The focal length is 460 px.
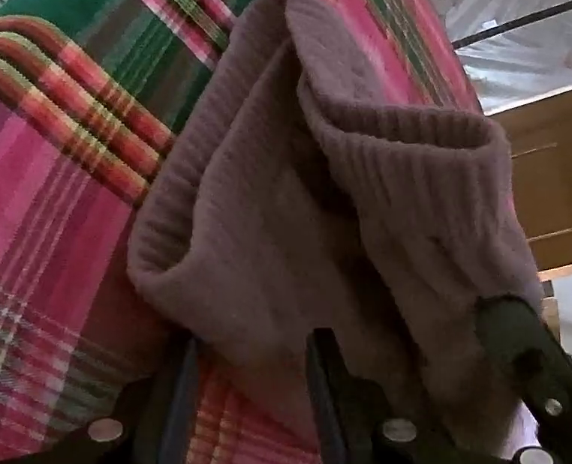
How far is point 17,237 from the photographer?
0.094m

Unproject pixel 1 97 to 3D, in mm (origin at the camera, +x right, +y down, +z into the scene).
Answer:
(-71, -34, 96)

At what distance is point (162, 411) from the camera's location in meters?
0.084

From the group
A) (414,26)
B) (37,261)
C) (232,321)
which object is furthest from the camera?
(414,26)

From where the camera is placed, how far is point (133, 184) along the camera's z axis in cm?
12.6

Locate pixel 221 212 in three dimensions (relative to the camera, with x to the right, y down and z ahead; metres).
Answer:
(-0.018, -0.005, 0.126)

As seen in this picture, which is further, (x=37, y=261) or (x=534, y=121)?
(x=534, y=121)

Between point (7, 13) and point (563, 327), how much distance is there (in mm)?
1638

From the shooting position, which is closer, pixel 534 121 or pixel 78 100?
pixel 78 100

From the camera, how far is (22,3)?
0.111 metres

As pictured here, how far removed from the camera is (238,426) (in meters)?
0.138

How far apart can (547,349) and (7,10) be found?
195 millimetres

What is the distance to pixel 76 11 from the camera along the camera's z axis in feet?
0.389

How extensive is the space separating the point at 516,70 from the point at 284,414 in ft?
6.827

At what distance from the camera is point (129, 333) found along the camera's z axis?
4.51 inches

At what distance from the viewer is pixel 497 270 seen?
4.94 inches

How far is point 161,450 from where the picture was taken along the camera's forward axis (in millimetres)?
75

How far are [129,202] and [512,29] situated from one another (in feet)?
6.575

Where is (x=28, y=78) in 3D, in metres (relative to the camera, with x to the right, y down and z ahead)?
(-0.067, -0.040, 0.102)

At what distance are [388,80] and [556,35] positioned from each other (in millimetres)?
1804

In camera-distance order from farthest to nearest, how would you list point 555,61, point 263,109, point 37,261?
point 555,61, point 263,109, point 37,261

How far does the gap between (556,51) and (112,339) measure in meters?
2.118

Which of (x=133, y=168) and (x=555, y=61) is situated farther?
(x=555, y=61)
